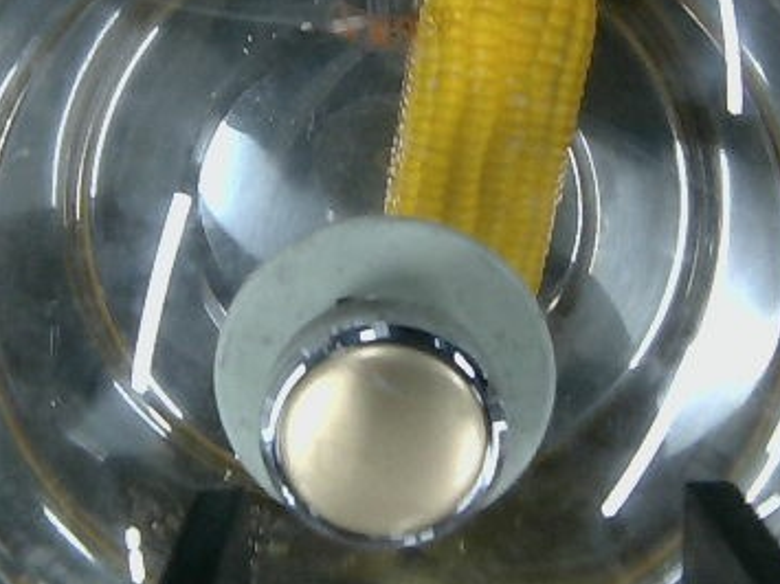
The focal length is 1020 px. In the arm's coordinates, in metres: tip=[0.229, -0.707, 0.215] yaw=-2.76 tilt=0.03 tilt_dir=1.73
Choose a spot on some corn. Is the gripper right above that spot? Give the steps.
Corn: at (502, 51)
Going straight down, the gripper lands at: (454, 473)
Offset right in the image: about 0.018 m
Offset up in the image: about 0.071 m
Image right, in the arm's axes = (cos(yaw), sin(yaw)) = (cos(-2.76), sin(-2.76)) = (-0.928, -0.372)
Image up, in the arm's axes = (-sin(yaw), cos(yaw)) = (0.372, -0.928)
Move = offset right * image right + offset up * image up = 0.018 * (-0.928, -0.372) + 0.071 * (0.372, -0.928) = (0.010, -0.073) m
New position = tip + move = (0.229, -0.707) + (0.010, -0.073) = (0.239, -0.780) m
Length of the move = sqrt(0.010^2 + (-0.073)^2) = 0.074 m
Lined up (within 0.02 m)? 0.074 >= 0.02, so no
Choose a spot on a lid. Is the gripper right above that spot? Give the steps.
Lid: at (154, 97)
Going straight down, the gripper lands at: (454, 473)
Offset right in the image: about -0.082 m
Offset up in the image: about 0.058 m
Image right, in the arm's axes = (cos(yaw), sin(yaw)) = (cos(-2.76), sin(-2.76)) = (-0.928, -0.372)
Image up, in the arm's axes = (-sin(yaw), cos(yaw)) = (0.372, -0.928)
Move = offset right * image right + offset up * image up = -0.082 * (-0.928, -0.372) + 0.058 * (0.372, -0.928) = (0.098, -0.023) m
New position = tip + move = (0.229, -0.707) + (0.098, -0.023) = (0.327, -0.730) m
Length of the move = sqrt(0.098^2 + (-0.023)^2) = 0.101 m
Lined up (within 0.02 m)? 0.101 >= 0.02, so no
